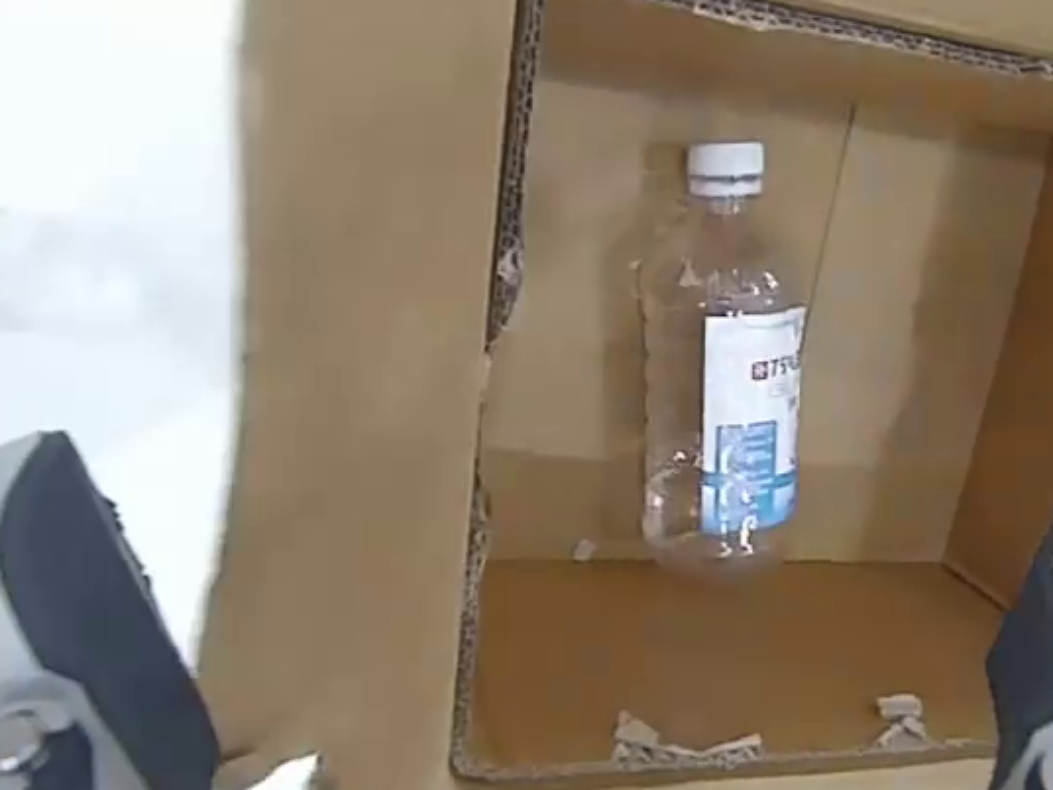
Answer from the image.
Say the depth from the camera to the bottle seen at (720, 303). 37.4cm
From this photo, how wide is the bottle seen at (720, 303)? 6.5cm
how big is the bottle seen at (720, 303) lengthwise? 17.7cm
